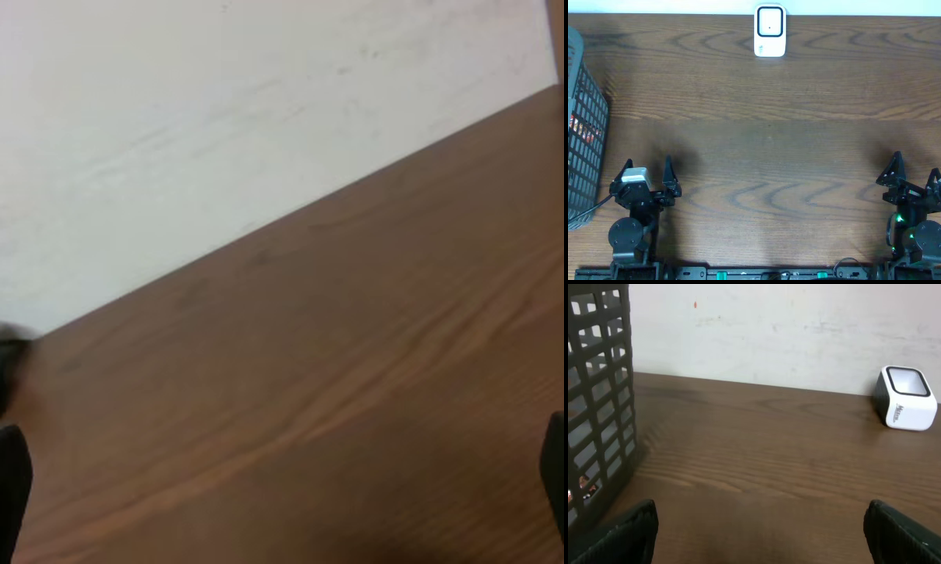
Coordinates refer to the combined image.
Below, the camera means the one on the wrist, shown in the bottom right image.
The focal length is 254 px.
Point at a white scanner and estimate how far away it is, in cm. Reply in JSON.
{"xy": [907, 398], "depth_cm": 45.7}
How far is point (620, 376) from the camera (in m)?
0.248
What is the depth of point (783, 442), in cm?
42.1
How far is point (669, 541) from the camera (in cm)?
25.7
